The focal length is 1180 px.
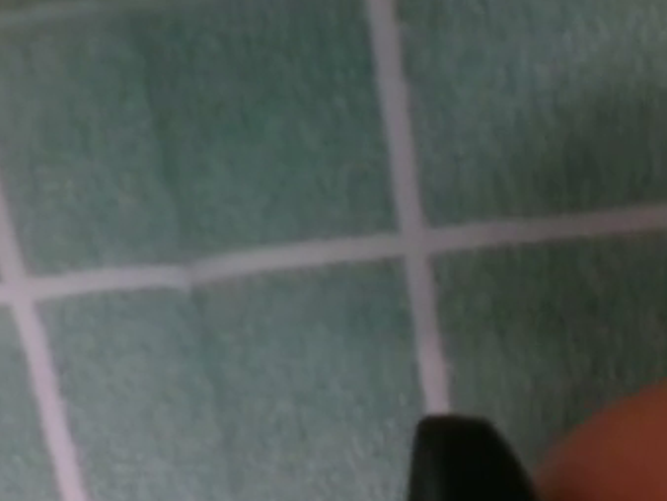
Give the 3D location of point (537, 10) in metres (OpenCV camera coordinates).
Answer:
(0.026, -0.030, 0.151)

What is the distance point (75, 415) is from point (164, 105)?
4.9cm

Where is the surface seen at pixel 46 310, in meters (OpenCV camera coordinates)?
(-0.040, 0.009, 0.164)

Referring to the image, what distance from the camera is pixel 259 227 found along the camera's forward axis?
0.161 m

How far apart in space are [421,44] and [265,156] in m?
0.025

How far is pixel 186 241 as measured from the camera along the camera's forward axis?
0.161 m

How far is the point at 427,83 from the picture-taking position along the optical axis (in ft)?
0.504

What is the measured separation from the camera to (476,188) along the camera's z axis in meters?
0.159

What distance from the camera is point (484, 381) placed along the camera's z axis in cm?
17.2

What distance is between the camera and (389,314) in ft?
0.541

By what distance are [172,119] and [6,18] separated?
25mm

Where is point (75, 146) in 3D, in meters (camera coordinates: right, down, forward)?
(-0.034, -0.014, 0.155)

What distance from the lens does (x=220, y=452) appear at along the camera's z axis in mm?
176

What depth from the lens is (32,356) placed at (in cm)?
16.7

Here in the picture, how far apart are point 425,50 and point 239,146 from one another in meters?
0.027

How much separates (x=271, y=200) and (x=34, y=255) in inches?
1.34

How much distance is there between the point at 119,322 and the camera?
0.167 m

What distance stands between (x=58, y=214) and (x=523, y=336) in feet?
0.218
